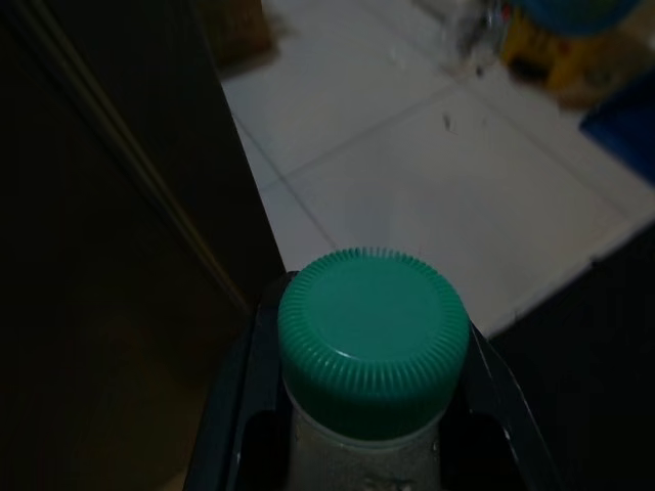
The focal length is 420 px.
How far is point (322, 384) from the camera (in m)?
0.061
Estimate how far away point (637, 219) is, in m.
0.920
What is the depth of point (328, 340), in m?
0.063
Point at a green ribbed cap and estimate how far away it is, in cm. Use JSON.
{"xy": [374, 324], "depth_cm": 6.5}
